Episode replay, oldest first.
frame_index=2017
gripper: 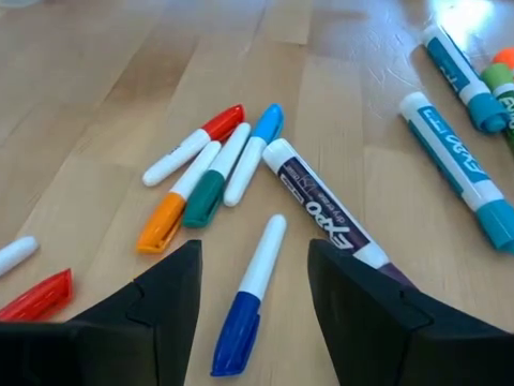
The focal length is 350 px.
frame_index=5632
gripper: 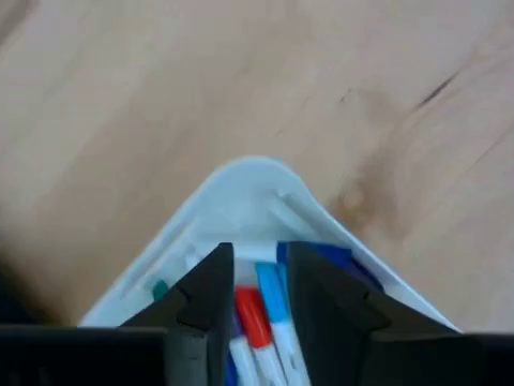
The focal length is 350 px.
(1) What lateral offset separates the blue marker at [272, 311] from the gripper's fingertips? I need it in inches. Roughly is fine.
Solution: Just about 1 inch right.
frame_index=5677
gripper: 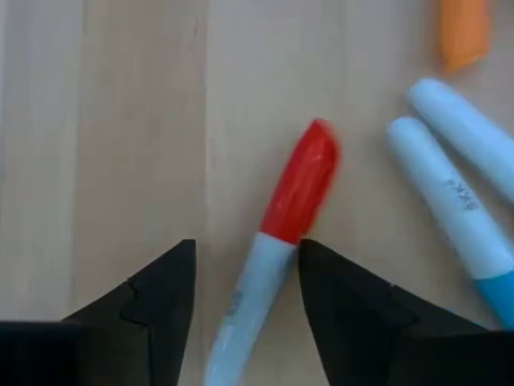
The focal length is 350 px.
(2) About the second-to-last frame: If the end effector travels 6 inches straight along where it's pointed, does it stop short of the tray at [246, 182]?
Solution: No
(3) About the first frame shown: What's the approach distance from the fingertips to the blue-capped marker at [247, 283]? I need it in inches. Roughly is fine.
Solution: 2 inches in the pointing direction.
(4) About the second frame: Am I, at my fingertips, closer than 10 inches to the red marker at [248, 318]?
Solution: Yes
